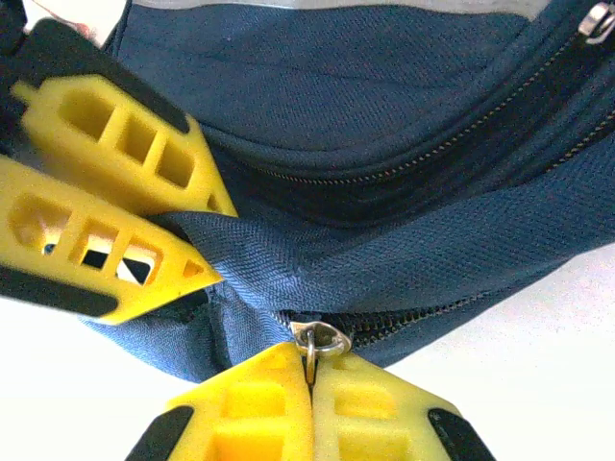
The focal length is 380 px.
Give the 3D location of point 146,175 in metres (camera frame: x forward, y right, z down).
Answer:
(0.095, -0.040, -0.014)

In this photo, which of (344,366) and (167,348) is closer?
(344,366)

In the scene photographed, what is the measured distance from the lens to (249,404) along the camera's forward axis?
0.238 feet

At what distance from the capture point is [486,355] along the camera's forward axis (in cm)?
16.0

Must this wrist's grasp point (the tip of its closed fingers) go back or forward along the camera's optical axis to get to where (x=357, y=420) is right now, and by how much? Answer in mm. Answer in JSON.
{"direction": "back", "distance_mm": 33}

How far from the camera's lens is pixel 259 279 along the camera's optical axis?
8.8 cm

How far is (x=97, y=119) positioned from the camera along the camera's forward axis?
9.3cm

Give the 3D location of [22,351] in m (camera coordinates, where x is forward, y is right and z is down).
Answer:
(0.319, -0.242, 0.103)

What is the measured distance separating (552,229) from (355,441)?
0.183ft

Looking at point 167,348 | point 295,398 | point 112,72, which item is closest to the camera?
point 295,398

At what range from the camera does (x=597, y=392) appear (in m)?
0.141

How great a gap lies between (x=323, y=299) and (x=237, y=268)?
0.90 inches

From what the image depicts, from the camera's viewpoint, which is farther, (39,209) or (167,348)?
(167,348)

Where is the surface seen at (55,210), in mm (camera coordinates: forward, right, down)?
(82, -55, -4)

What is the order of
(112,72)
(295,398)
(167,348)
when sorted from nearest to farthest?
(295,398), (112,72), (167,348)

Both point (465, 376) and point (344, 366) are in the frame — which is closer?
point (344, 366)

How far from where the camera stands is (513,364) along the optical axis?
15.5cm

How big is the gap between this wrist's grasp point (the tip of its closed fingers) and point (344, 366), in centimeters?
1.7

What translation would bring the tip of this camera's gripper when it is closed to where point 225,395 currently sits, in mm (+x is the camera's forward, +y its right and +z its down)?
(-26, -16, -4)

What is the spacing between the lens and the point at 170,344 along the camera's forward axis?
13.0 cm

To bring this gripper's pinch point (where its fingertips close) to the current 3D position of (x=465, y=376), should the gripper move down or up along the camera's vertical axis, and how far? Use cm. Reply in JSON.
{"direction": "down", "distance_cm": 2.9}

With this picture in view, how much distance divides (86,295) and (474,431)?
8.1cm

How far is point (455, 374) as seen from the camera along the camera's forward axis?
0.539ft

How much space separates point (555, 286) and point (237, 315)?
0.128 meters

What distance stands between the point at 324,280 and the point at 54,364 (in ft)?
1.016

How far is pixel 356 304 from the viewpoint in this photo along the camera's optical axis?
85 mm

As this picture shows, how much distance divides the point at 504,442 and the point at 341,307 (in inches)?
4.73
